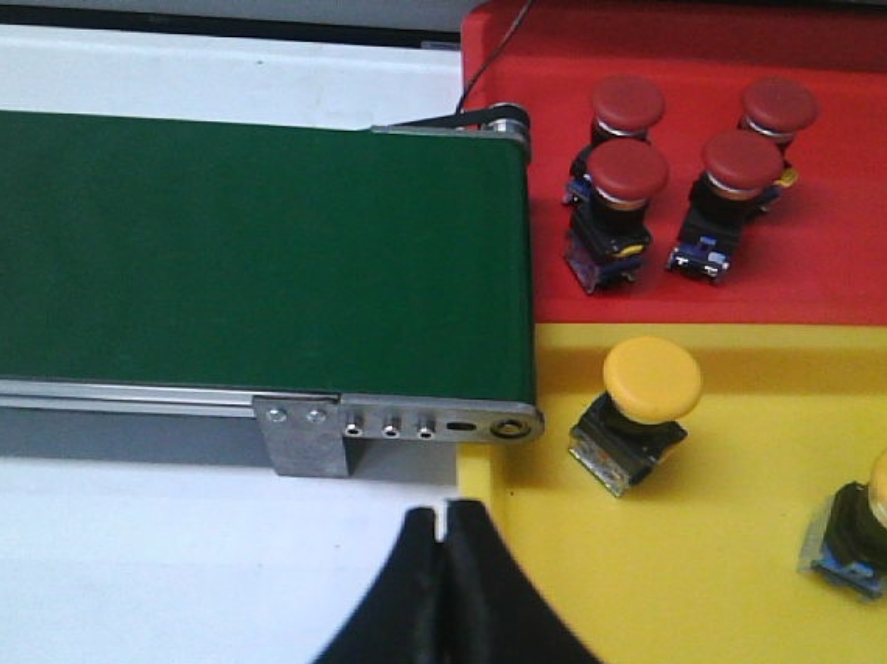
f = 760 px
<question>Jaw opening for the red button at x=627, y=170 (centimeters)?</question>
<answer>3.6 cm</answer>
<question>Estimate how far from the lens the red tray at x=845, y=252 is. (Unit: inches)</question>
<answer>17.1 in</answer>
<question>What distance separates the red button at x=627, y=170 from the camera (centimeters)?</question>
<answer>35.7 cm</answer>
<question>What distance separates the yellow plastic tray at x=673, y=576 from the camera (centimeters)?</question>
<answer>32.8 cm</answer>
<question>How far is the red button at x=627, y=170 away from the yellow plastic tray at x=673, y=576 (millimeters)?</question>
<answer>183 mm</answer>
